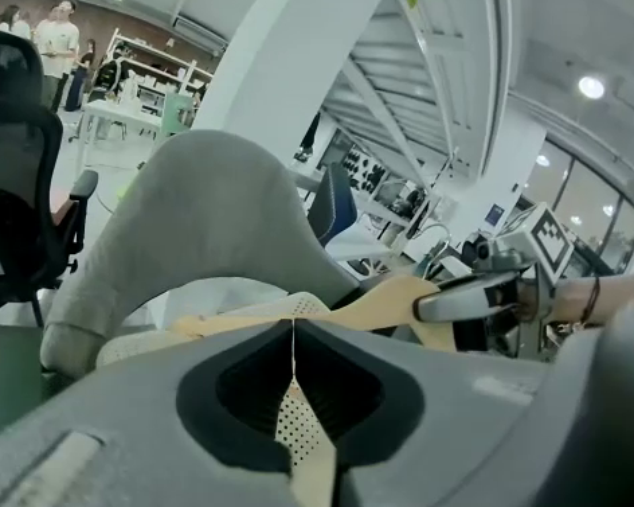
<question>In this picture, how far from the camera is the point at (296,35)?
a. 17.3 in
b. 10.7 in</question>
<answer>b.</answer>
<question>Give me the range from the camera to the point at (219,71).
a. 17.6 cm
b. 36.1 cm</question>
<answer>b.</answer>
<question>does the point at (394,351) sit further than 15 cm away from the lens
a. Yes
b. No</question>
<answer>b.</answer>
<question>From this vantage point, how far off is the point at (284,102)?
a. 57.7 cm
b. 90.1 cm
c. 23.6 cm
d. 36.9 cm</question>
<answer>d.</answer>
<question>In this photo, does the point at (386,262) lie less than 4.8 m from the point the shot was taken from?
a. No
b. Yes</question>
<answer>b.</answer>
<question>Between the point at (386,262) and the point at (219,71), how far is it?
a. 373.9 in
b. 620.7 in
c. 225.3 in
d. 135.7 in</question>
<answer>d.</answer>
